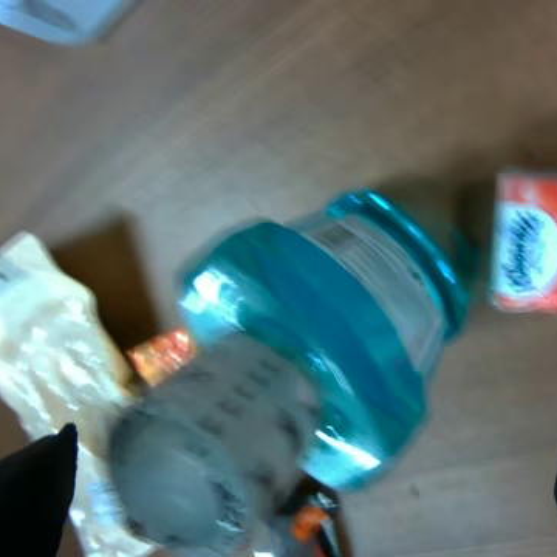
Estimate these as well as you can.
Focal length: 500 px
Compute the distance along the gripper's forward axis from the finger tips to the bottle at (336, 287). Use a full sentence.
The bottle at (336, 287) lies ahead of the gripper tips, along the gripper axis, by 4.3 centimetres.
With a tolerance of 4 centimetres, is the gripper pointed at the bottle at (336, 287)? Return a boolean.
true
